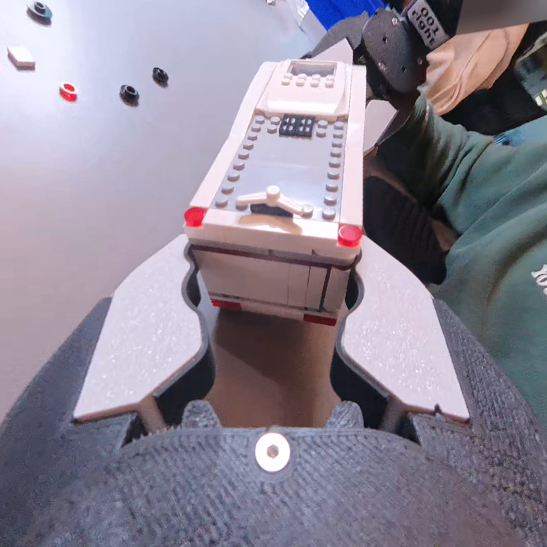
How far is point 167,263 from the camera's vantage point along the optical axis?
104 mm

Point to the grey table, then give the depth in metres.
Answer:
(43, 210), 0.124 metres

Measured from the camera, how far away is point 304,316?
0.137 meters

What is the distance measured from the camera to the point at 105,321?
8.1 cm

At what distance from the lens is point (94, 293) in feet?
0.417

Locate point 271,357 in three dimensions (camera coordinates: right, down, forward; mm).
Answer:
(-2, 51, 178)

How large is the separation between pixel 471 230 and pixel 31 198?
456 millimetres

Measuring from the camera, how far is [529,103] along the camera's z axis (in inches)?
36.48

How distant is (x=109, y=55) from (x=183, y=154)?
7.5 cm

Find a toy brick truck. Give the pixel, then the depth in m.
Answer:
(287,173), 0.112 m

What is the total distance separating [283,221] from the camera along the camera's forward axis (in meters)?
0.099

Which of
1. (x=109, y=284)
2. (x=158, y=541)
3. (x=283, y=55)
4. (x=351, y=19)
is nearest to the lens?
(x=158, y=541)

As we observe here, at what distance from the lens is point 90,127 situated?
0.151 meters

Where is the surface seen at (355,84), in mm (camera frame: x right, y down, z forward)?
(46, -107, 155)

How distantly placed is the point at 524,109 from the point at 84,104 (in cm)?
132.3

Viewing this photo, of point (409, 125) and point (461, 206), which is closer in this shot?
point (409, 125)

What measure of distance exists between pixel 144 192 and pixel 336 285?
0.119 metres

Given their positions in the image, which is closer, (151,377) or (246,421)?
(151,377)

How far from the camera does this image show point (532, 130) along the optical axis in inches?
162.20
